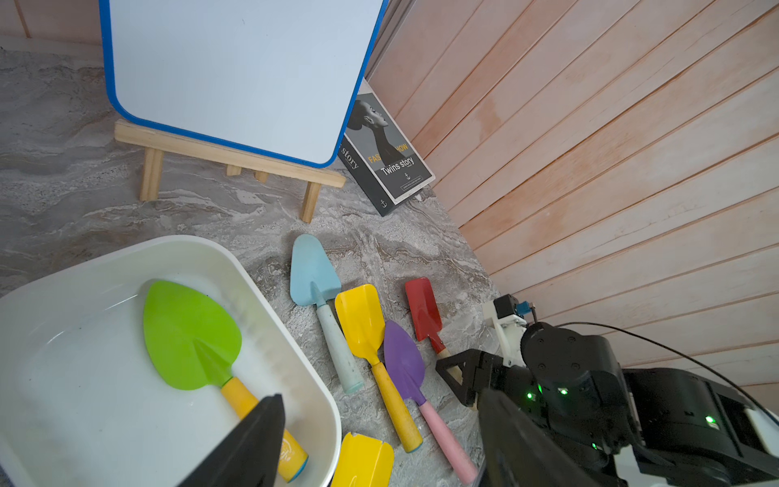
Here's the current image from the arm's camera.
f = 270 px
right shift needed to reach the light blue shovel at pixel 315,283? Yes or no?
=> No
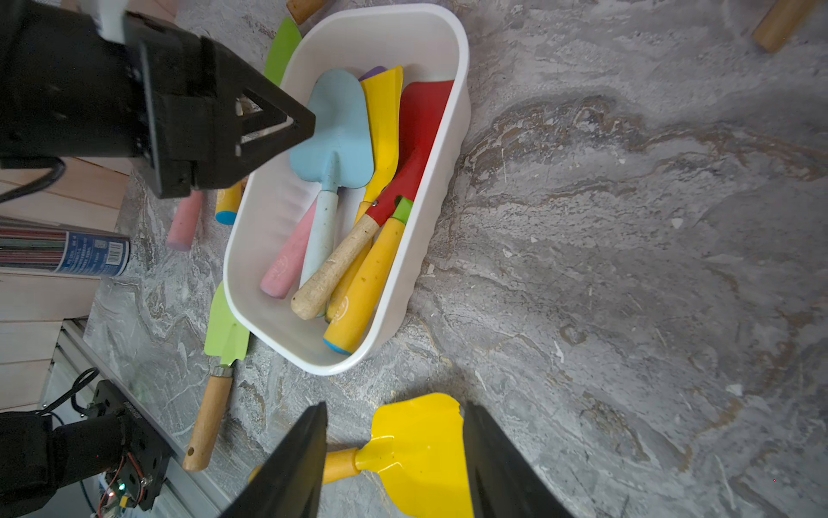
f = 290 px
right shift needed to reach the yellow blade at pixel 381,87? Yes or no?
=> No
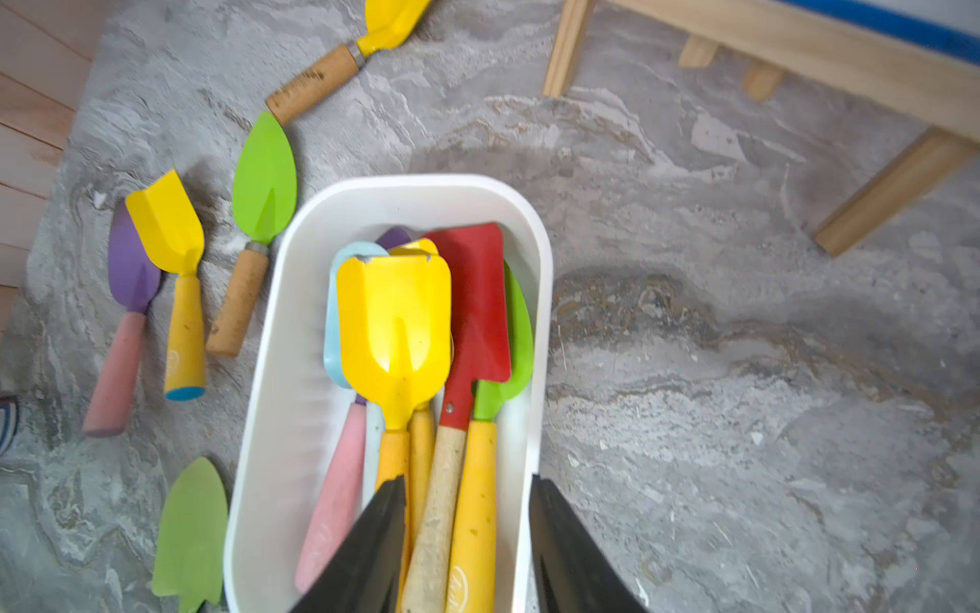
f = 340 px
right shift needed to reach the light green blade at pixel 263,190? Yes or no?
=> No
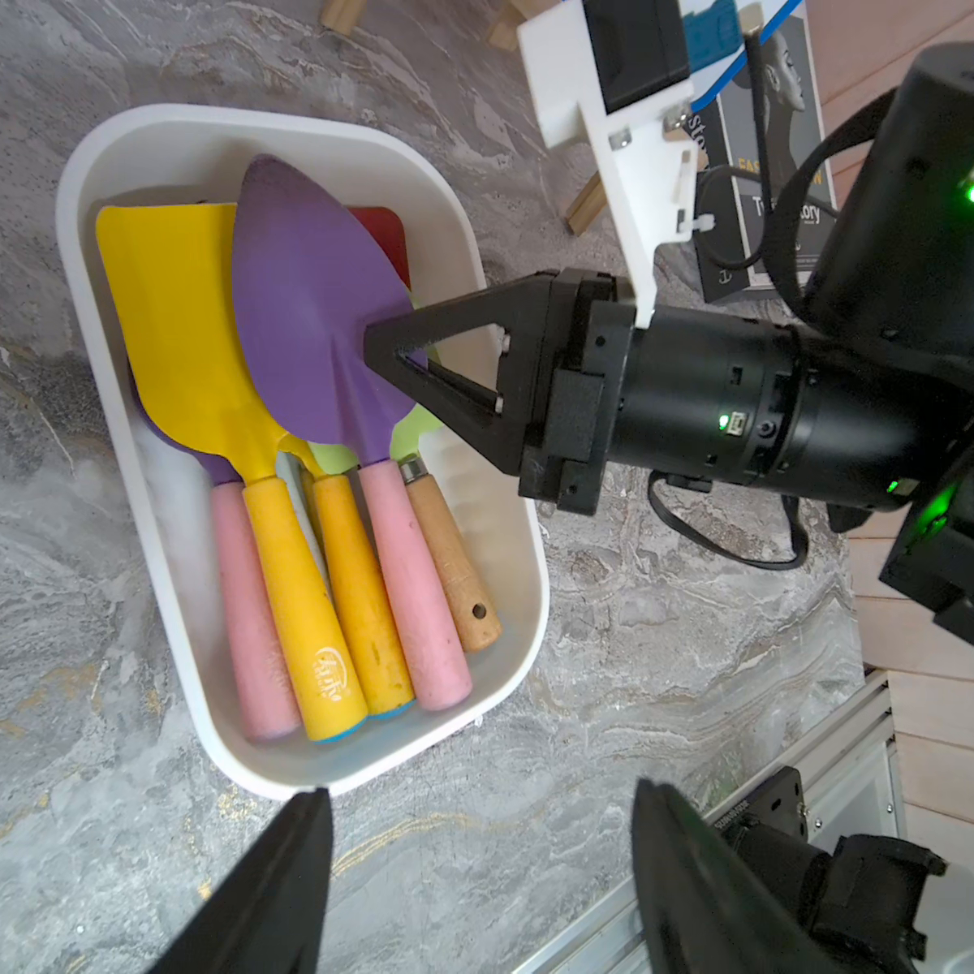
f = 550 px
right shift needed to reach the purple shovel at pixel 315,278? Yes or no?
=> No
